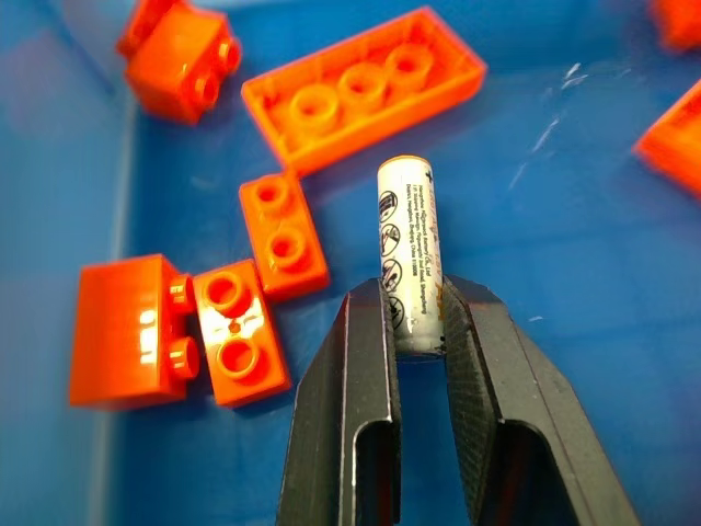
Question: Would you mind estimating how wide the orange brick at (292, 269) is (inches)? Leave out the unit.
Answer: 0.7

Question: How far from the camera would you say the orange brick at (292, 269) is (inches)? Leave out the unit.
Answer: 4.3

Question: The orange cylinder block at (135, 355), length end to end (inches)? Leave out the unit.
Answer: 1.4

